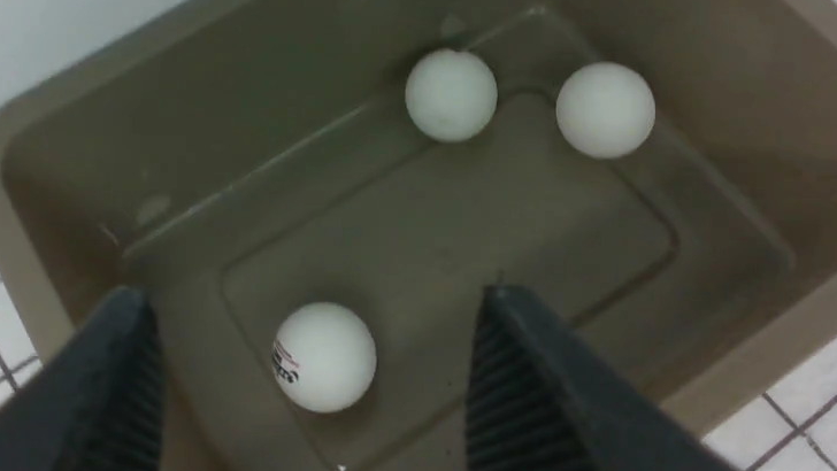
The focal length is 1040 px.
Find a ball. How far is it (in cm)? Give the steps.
Pixel: (325, 344)
Edges: (293, 312), (353, 402)
Apparent size = √((353 − 293)² + (402 − 312)²) = 108 px
Real size ≈ 4.0 cm
Distance from the camera = focal length × real size / apparent size = 1040 × 4.0 / 108 = 38.5 cm
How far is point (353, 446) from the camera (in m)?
0.39
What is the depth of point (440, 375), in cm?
40.0
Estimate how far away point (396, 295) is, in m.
0.42
